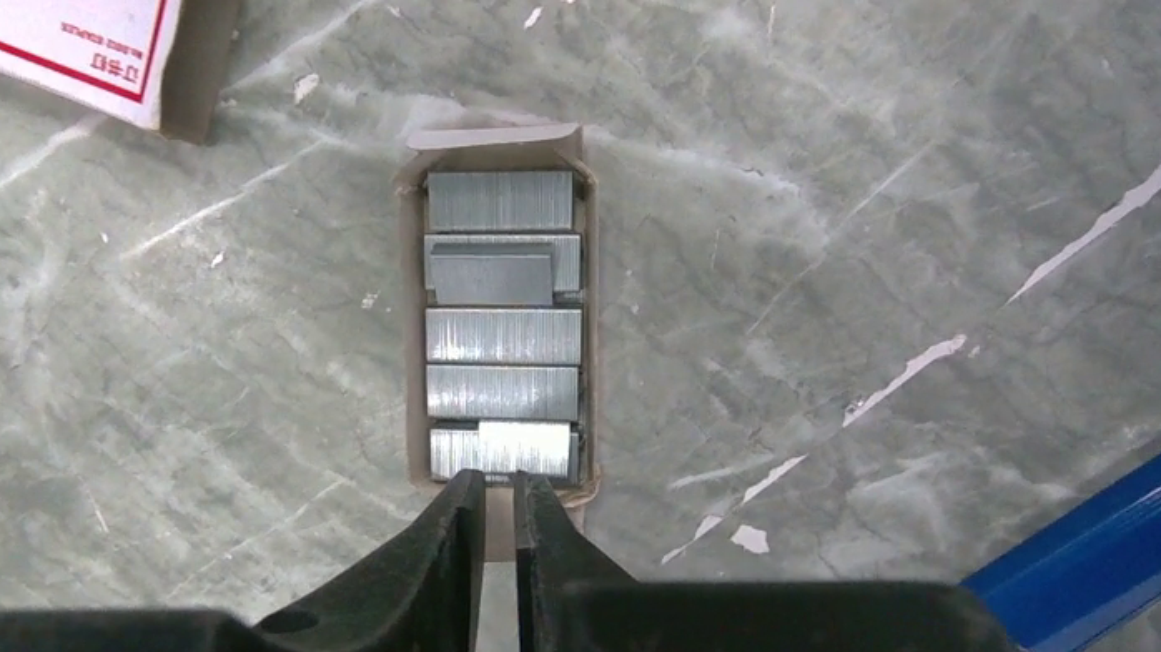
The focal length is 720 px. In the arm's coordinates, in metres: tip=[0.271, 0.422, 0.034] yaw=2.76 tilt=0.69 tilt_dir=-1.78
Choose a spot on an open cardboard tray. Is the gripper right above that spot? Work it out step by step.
Open cardboard tray: pixel (413, 333)
Where the gripper would land: (513, 462)
Offset right in the image ~ -0.023 m
Offset up in the image ~ 0.028 m
Image right, in the arm's axes = (cos(yaw), sin(yaw)) = (cos(2.76), sin(2.76)) = (-0.928, 0.372)
Image up, in the arm's axes = (-sin(yaw), cos(yaw)) = (-0.372, -0.928)
Move = offset right * image right + offset up * image up = -0.023 * (-0.928, 0.372) + 0.028 * (-0.372, -0.928) = (0.011, -0.035) m
New position = tip + move = (0.271, 0.422) + (0.011, -0.035) = (0.282, 0.387) m
Distance to move = sqrt(0.011**2 + (-0.035)**2) = 0.037 m
Lined up (within 0.02 m)? 0.037 >= 0.02, so no
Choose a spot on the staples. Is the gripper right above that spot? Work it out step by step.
Staples: pixel (503, 338)
Where the gripper would land: (513, 462)
Offset right in the image ~ -0.002 m
Offset up in the image ~ 0.028 m
Image right, in the arm's axes = (cos(yaw), sin(yaw)) = (cos(2.76), sin(2.76)) = (-0.928, 0.372)
Image up, in the arm's axes = (-sin(yaw), cos(yaw)) = (-0.372, -0.928)
Move = offset right * image right + offset up * image up = -0.002 * (-0.928, 0.372) + 0.028 * (-0.372, -0.928) = (-0.009, -0.027) m
New position = tip + move = (0.271, 0.422) + (-0.009, -0.027) = (0.262, 0.395) m
Distance to move = sqrt((-0.009)**2 + (-0.027)**2) = 0.028 m
Lined up (within 0.02 m)? 0.028 >= 0.02, so no
